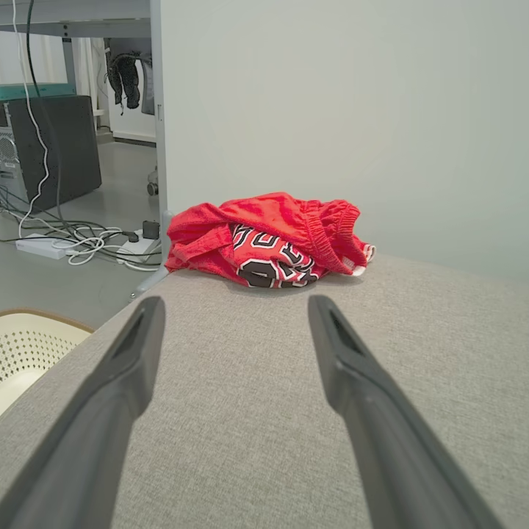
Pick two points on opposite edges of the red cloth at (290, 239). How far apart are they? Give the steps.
True span ≈ 23.0 cm
Edge pixels: (170, 239), (359, 239)
Span in the image = 359 - 170 = 189 px
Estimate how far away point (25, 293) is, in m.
1.101
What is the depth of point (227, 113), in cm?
81.7
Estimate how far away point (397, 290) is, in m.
0.403
